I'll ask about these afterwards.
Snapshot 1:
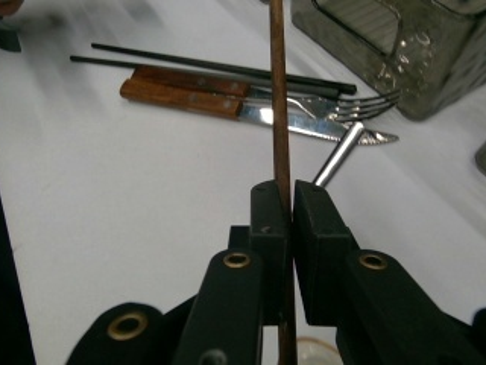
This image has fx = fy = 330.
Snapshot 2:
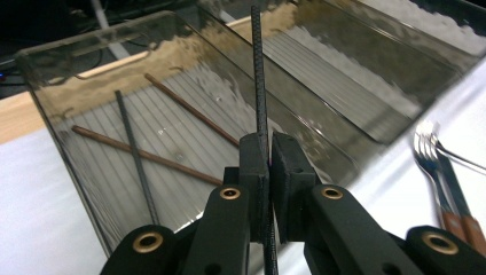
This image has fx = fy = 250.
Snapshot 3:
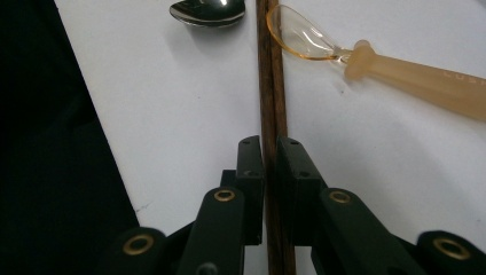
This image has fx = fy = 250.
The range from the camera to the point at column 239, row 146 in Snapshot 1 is 8.9 inches.
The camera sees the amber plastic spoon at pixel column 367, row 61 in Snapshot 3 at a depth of 5.1 inches.
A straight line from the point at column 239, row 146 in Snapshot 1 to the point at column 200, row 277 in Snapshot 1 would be 3.6 inches long.
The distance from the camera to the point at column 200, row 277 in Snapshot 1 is 7.2 inches.
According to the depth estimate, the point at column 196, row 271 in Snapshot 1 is 7.3 inches from the camera.
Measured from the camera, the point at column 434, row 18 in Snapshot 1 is 6.5 inches away.
